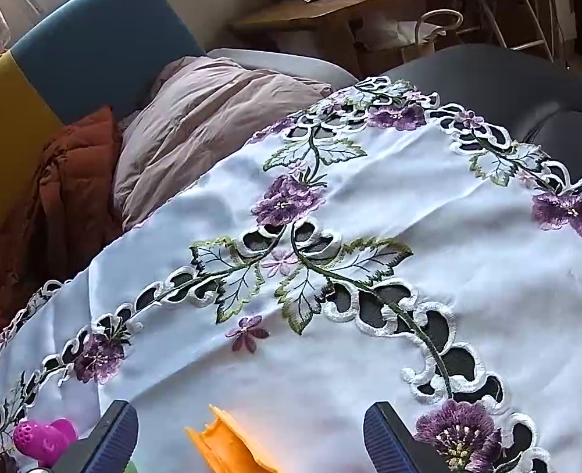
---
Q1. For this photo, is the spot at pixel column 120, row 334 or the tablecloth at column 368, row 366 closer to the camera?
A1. The tablecloth at column 368, row 366.

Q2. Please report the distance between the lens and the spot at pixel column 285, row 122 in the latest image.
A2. 406 millimeters.

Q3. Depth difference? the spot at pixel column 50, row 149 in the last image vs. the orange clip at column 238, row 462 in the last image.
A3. 404 millimeters.

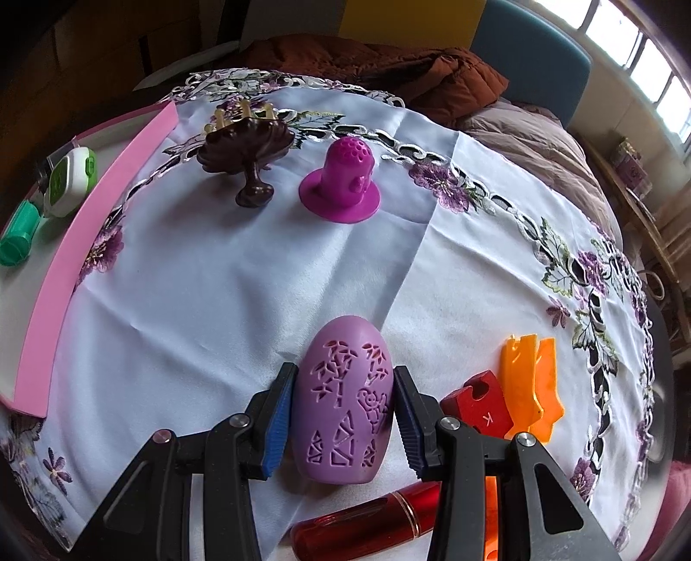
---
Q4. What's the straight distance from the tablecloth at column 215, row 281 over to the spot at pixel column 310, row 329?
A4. 59 millimeters.

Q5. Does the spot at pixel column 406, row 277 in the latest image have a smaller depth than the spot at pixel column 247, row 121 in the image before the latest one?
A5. Yep.

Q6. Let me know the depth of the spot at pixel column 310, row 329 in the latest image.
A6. 132 millimeters.

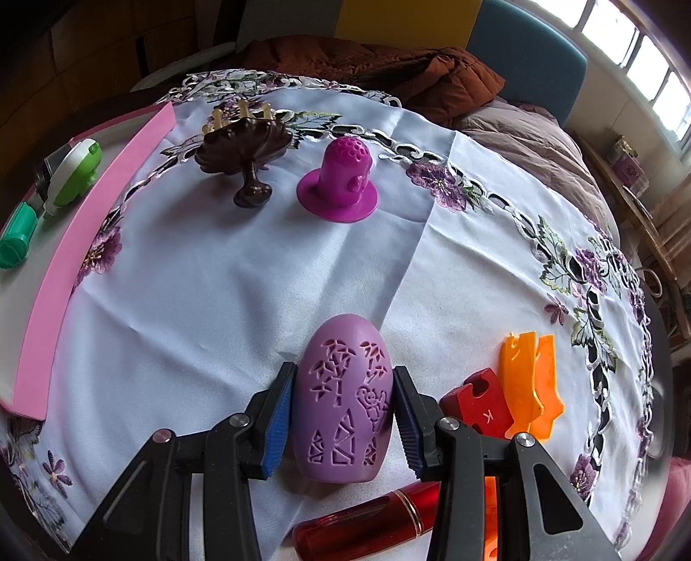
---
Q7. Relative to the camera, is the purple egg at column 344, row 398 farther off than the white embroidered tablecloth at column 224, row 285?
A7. Nope.

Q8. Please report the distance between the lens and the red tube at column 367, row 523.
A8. 78 millimeters.

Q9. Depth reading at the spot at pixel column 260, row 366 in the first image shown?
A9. 210 millimeters.

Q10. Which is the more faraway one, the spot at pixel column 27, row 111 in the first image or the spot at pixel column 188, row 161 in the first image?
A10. The spot at pixel column 27, row 111 in the first image.

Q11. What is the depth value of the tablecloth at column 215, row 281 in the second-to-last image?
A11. 134 millimeters.

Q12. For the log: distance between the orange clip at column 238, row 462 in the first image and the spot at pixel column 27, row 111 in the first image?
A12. 877 millimeters.

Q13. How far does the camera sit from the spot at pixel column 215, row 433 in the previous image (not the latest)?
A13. 68 millimeters.

